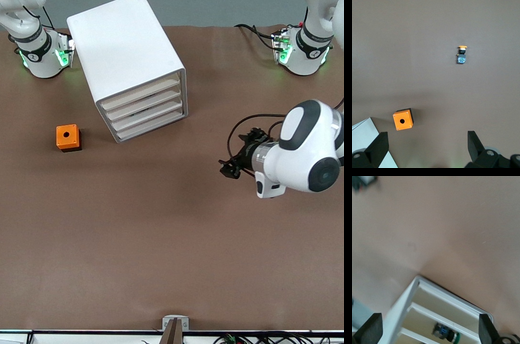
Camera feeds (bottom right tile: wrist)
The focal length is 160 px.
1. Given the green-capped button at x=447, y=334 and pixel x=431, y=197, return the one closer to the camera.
pixel x=431, y=197
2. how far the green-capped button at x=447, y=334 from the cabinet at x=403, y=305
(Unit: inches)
6.4 inches
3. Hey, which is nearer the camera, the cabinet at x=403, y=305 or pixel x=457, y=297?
the cabinet at x=403, y=305
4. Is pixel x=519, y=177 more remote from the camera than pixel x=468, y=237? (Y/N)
N
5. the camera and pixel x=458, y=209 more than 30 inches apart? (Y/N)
N
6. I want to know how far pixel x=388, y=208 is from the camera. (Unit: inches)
13.9 inches
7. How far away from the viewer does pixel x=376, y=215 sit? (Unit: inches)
14.8 inches
